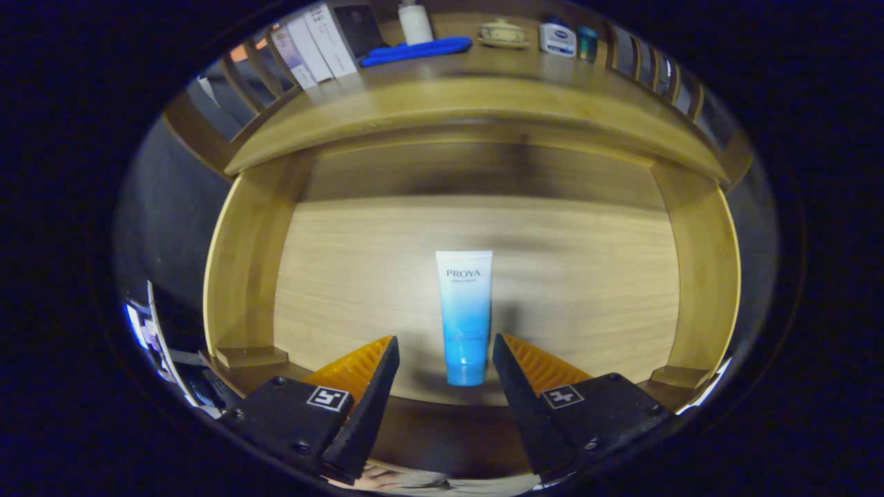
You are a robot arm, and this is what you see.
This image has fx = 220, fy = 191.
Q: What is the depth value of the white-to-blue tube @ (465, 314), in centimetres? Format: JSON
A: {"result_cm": 17.4}
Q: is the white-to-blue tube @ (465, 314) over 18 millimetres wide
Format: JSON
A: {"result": true}
